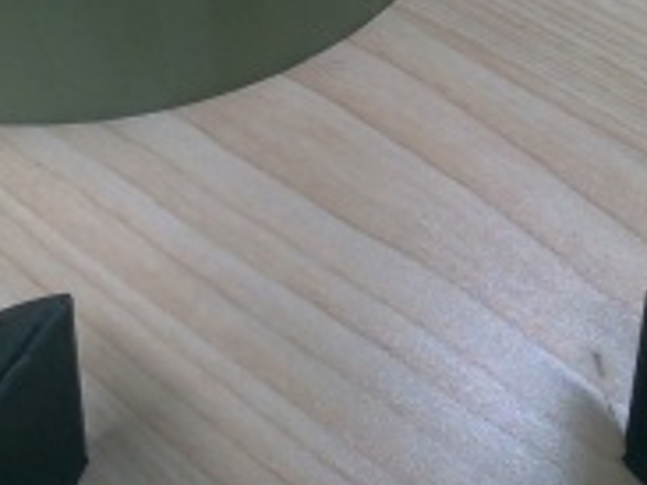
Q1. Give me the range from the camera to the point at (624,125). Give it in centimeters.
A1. 13.5 centimeters

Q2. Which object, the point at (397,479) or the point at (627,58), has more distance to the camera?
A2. The point at (627,58)

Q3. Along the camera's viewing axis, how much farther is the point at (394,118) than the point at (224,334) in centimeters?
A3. 2.4 centimeters

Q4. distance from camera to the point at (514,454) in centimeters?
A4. 10.3 centimeters

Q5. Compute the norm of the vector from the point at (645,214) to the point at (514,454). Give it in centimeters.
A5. 4.7 centimeters

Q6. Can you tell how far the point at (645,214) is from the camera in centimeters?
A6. 12.5 centimeters

